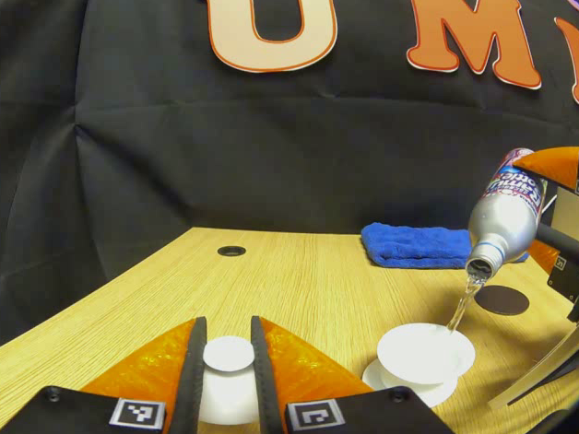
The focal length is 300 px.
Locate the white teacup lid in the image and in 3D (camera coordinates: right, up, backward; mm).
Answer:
(228, 388), at (-20, -78, -98)

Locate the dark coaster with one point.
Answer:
(502, 300)

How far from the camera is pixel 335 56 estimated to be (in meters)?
0.53

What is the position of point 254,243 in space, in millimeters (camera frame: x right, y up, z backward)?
(-74, -66, -635)

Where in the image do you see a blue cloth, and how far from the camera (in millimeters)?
(416, 245), 547 millimeters

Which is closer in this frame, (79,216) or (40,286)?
(40,286)

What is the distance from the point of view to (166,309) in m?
0.34

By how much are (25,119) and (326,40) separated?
2.103 feet

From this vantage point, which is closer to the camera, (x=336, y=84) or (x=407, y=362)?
(x=407, y=362)

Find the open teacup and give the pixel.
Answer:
[425,351]

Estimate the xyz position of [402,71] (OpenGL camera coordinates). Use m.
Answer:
(0.254, 0.330, -0.515)

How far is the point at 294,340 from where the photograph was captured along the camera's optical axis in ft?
0.41

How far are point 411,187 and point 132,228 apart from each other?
0.67m

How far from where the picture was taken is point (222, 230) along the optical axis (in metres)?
0.71

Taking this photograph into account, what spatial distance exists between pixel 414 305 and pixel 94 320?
0.42 meters

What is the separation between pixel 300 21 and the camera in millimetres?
502

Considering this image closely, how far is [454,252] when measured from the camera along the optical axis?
495 mm

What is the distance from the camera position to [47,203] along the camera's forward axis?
45.5 cm

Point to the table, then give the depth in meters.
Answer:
(148, 307), 0.334 meters

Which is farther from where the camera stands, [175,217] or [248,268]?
[175,217]

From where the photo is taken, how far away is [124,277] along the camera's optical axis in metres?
0.41

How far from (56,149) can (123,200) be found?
21.7cm
